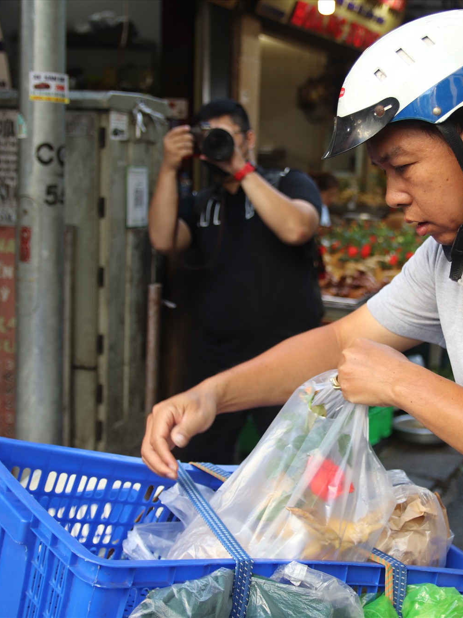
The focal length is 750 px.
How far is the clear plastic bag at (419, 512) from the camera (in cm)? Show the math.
Edge pixels: (403, 470), (403, 563)
Real size ≈ 20.2 cm
Size in pixels = 563 - 470 = 93 px
Depth = focal length × real size / size in pixels = 750 × 20.2 / 93 = 162.9 cm
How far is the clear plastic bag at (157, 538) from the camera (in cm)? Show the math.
Edge pixels: (123, 553), (183, 525)
Real size ≈ 14.5 cm
Size in pixels = √((183 - 123)² + (553 - 525)²) = 66 px
Depth = focal length × real size / size in pixels = 750 × 14.5 / 66 = 164.8 cm
